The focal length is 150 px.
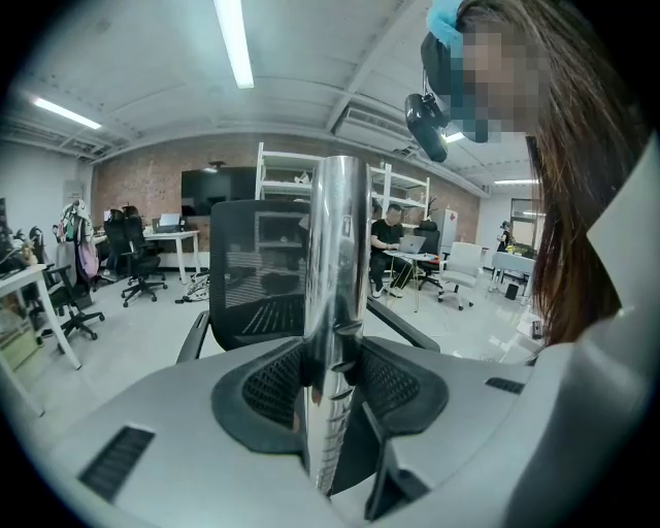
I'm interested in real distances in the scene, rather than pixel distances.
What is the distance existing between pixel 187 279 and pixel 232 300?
8.498 ft

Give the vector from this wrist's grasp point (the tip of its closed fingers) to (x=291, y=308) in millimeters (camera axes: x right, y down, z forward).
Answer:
(-134, 108, 398)

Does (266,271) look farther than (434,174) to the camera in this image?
No

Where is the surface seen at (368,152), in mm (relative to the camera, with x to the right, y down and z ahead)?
(843, -2310, 2887)

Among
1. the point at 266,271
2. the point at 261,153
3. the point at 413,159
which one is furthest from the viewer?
the point at 413,159

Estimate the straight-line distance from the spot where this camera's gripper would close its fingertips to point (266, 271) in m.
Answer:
0.427

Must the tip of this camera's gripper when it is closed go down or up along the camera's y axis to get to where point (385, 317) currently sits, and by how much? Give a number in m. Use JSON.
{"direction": "down", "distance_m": 0.120}

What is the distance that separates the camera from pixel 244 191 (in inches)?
82.29

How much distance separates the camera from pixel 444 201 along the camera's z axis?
3.753m

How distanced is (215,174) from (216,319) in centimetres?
253.4

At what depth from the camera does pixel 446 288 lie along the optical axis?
2.415 m

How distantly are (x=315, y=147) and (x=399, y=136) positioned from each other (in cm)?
159.1

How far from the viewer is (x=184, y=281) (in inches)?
74.40

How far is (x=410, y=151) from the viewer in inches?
106.27

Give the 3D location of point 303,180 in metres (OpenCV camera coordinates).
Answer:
(-0.394, -1.260, 2.299)

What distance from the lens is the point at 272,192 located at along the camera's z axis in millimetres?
2526

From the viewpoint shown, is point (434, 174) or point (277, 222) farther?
point (434, 174)

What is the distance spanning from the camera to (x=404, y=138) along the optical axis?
2311 millimetres

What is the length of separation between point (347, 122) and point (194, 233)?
317.1 cm

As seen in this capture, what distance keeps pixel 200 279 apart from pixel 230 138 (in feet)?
8.253

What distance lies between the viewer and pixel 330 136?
252.6 cm

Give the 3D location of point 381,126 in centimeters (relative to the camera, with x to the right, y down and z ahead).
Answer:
(88.9, -229.9, 211.7)

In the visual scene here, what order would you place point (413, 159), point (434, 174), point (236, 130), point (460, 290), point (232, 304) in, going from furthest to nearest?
point (434, 174)
point (413, 159)
point (460, 290)
point (236, 130)
point (232, 304)

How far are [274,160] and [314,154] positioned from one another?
88.5 cm

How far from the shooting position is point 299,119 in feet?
7.737

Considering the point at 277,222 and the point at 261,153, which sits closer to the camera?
the point at 277,222

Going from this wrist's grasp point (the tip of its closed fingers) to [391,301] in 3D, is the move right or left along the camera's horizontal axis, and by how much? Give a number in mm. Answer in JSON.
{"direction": "right", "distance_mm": 823}
